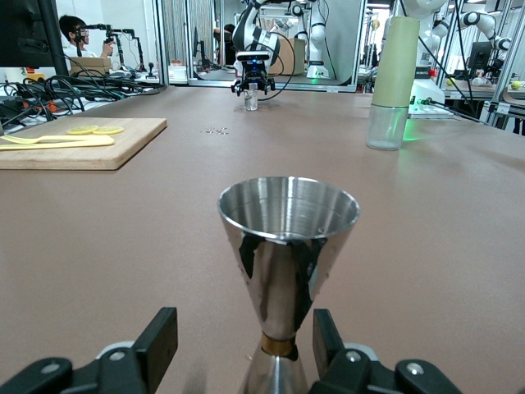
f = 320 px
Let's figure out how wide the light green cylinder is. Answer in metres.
0.06
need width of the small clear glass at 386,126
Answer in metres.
0.07
